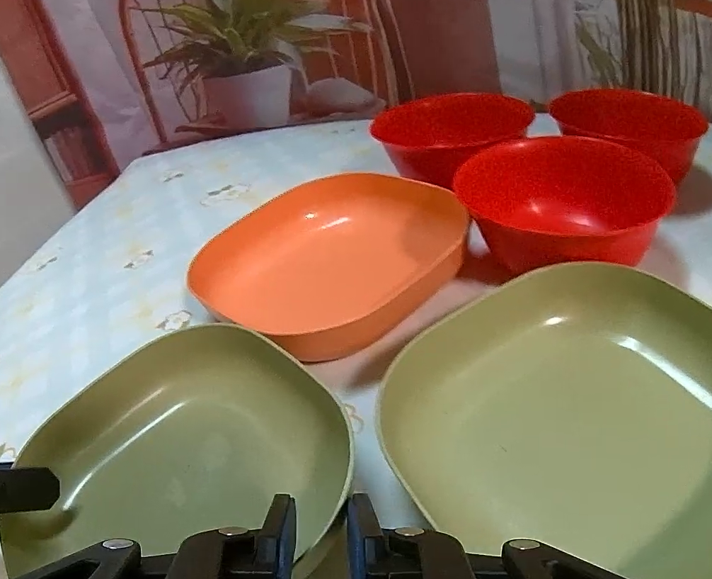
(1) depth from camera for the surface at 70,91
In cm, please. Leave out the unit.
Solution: 80.7
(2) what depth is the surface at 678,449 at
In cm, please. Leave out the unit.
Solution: 17.3
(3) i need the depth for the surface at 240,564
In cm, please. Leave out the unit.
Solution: 8.5
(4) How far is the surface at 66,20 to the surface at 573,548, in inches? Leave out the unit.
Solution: 37.4
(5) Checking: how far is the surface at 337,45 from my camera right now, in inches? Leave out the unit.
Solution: 24.6
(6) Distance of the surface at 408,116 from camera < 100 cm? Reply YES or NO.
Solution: YES
